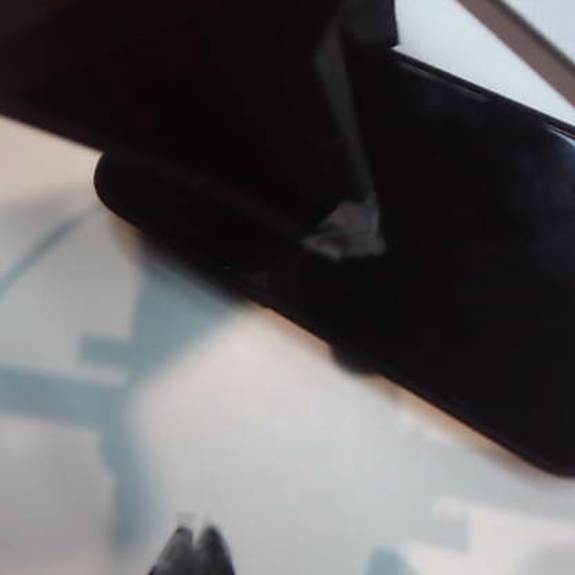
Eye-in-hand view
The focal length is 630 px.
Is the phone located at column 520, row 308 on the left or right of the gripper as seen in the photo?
right
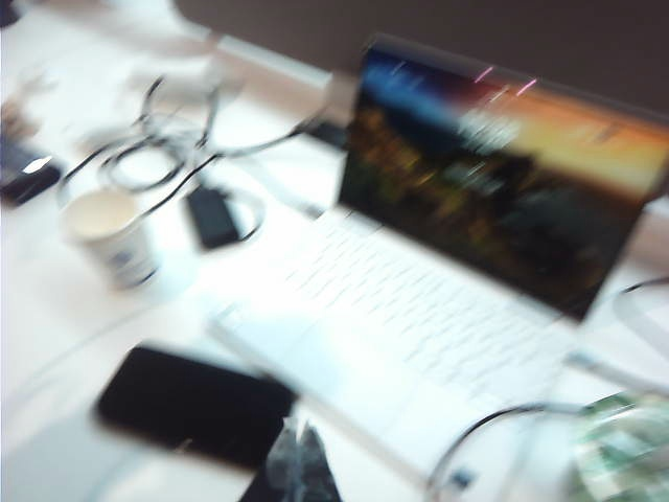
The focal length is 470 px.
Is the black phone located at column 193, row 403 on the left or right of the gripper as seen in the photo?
left
